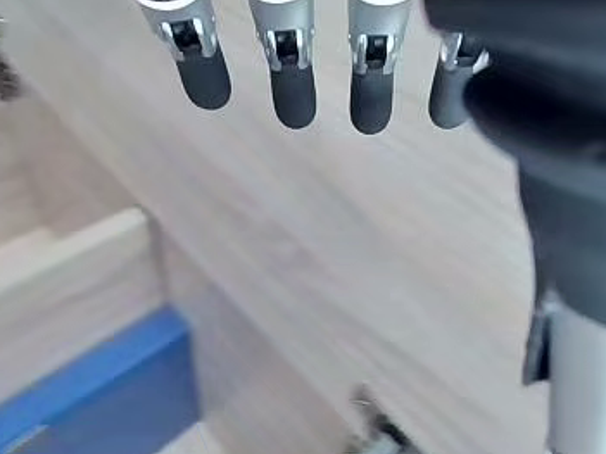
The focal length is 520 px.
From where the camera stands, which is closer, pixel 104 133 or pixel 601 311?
pixel 601 311

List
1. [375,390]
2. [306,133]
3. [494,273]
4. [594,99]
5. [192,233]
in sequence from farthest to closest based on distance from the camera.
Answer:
[192,233] → [375,390] → [306,133] → [494,273] → [594,99]

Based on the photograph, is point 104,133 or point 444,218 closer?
point 444,218

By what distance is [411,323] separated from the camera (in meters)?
0.260

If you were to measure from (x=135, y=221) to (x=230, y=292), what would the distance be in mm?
108

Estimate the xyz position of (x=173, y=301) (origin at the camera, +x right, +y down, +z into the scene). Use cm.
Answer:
(-11.1, 6.4, 46.8)

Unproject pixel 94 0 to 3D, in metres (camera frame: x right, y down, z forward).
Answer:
(-0.142, -0.156, 0.373)

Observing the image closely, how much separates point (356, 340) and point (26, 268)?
0.244 metres

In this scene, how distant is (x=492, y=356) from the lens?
0.757 feet

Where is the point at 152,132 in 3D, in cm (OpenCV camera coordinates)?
(-10.4, -6.7, 37.8)

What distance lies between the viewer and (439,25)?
0.054 m

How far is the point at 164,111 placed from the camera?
358 mm

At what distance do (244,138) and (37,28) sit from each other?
25.1 centimetres

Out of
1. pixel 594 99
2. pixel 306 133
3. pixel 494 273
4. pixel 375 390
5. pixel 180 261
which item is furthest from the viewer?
pixel 180 261

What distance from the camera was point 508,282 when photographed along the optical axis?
0.212m

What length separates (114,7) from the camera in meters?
0.359

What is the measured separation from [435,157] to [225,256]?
0.189 meters

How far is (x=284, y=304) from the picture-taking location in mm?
337

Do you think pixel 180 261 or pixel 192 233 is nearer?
pixel 192 233

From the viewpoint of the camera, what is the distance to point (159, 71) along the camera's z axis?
347mm

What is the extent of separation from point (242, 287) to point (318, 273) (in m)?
0.081

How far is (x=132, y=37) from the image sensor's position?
1.167 ft
